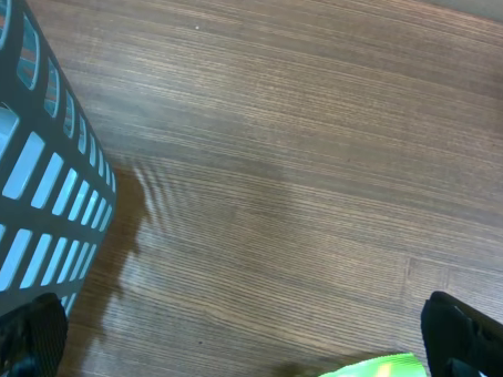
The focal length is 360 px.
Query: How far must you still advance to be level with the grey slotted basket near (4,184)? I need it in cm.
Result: 5.0 cm.
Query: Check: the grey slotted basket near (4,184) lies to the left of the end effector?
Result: Yes.
